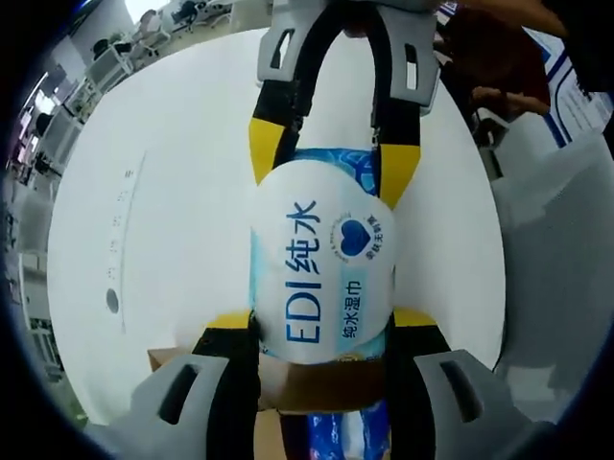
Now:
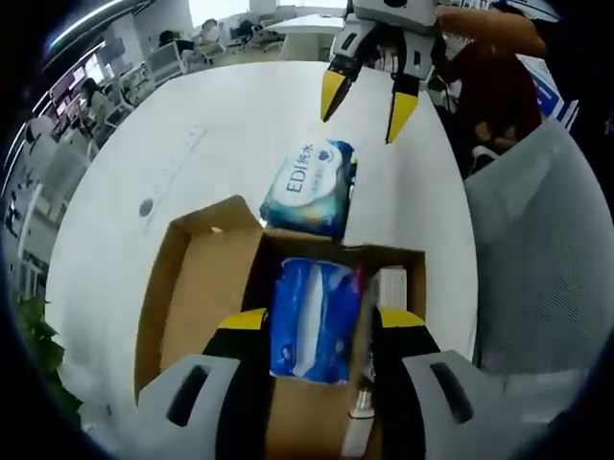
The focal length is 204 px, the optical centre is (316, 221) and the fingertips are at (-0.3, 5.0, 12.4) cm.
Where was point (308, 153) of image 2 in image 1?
[311, 236]
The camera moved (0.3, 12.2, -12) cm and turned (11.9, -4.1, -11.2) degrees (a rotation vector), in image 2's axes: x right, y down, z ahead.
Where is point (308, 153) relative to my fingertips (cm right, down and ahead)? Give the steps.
Same point in image 1: (311, 236)
Lens distortion: small
With the camera's turn undone = (311, 236) rotated by (-11.9, 4.1, 11.2) degrees = (318, 280)
Disparity in y = 280 − 153 = 127 px
Pixels from centre = 280 − 221 = 59 px
Depth = (focal length × move down − pixels from centre × move ahead) / disparity = (204 × 12.2 − 59 × (-12)) / 127 = (2488.8 − (-708)) / 127 = 3196.8 / 127 = 25.2 cm
Right of the camera ≈ -1.0 cm
Down from the camera ≈ -8.8 cm
Offset = (right, down, depth) − fingertips = (-1.0, -8.8, 25.2) − (-0.3, 5.0, 12.4) = (-0.7, -13.8, 12.8) cm
Would closing now pinch that exact spot? no
